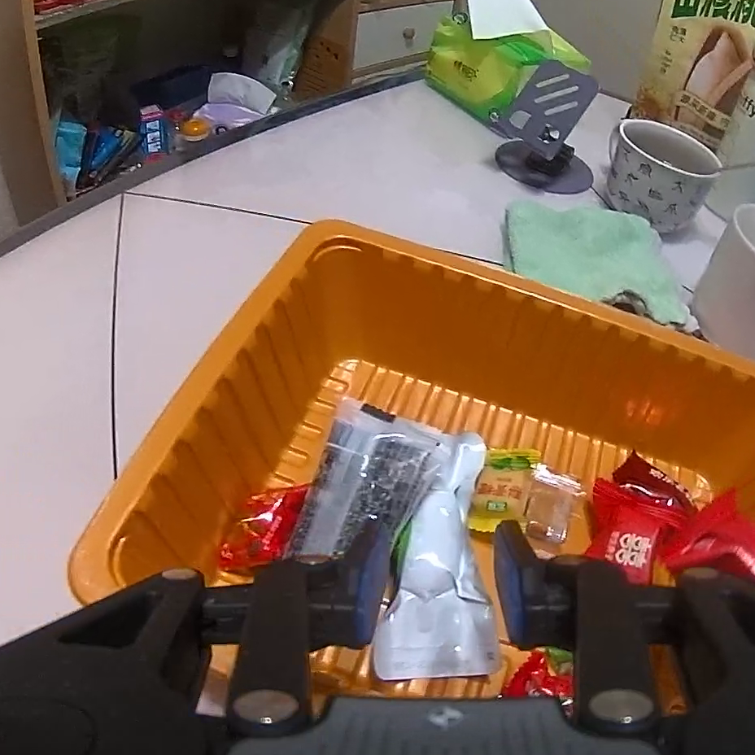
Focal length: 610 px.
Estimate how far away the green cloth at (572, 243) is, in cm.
41.9
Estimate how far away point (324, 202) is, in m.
0.420
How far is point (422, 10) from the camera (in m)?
1.065
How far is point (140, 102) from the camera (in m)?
0.934
